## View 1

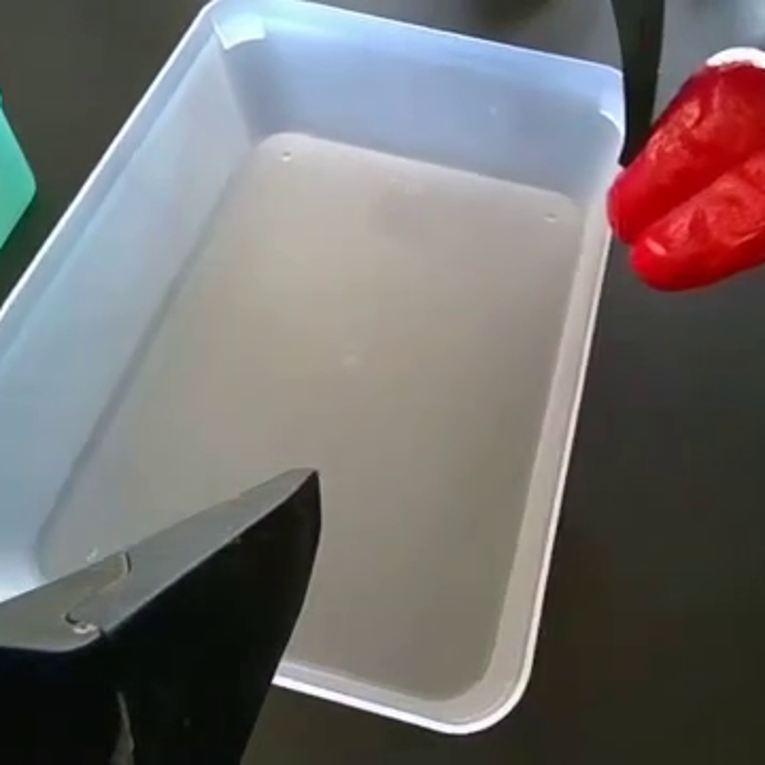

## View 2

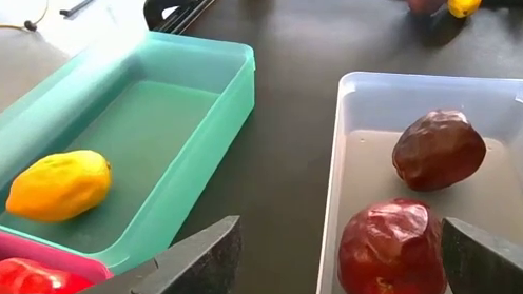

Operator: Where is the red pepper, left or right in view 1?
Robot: right
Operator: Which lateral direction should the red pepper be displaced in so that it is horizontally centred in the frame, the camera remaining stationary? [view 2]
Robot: right
